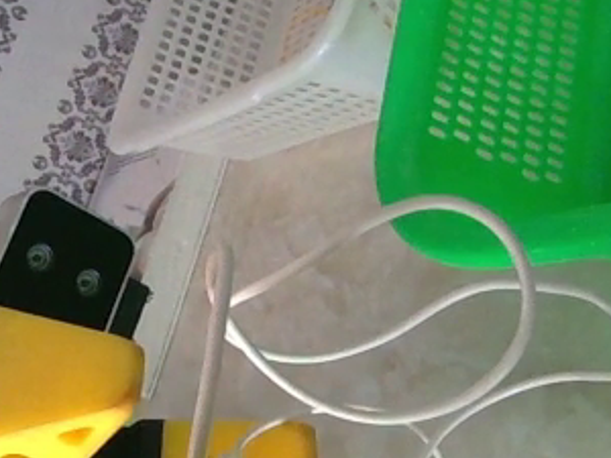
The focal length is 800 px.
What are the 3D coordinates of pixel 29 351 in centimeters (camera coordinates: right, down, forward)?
(-5.3, 2.4, 15.0)

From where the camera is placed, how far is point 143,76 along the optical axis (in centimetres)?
60.3

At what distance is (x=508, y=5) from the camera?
37.7cm

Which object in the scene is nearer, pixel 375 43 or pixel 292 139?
pixel 375 43

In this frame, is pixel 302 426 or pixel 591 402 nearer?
pixel 302 426

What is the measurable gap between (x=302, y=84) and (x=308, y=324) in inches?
5.93

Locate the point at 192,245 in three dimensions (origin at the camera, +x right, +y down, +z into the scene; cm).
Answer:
(-8.9, 1.3, 62.2)

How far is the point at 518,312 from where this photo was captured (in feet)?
1.24

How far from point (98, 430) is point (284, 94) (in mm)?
300

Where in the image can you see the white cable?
(489,233)

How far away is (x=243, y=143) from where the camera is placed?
554 mm

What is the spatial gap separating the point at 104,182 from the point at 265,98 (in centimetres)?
35.7

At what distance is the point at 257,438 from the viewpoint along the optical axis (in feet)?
0.63

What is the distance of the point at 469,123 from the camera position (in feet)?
1.15

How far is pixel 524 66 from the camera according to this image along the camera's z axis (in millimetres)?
374

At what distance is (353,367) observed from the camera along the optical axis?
0.45 meters

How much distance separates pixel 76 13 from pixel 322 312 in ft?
1.43

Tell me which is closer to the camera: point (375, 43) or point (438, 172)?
point (438, 172)
